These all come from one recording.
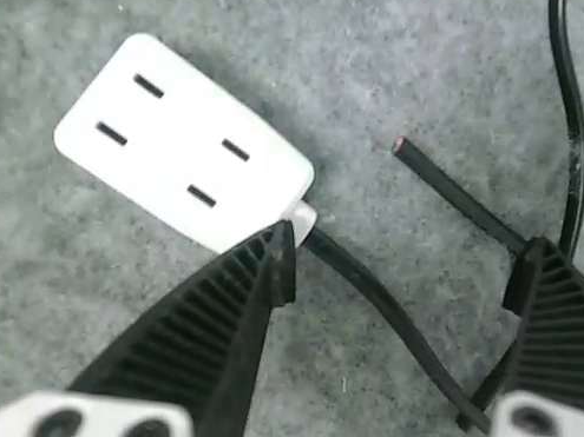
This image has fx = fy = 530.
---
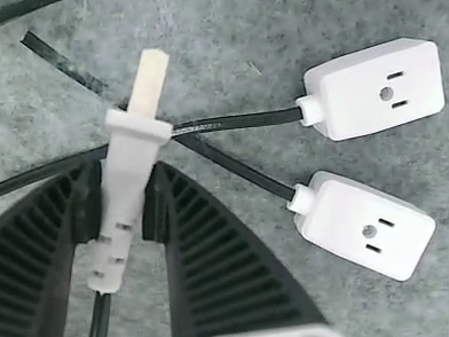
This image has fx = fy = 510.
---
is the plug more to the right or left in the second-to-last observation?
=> left
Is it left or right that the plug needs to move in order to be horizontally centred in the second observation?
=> left
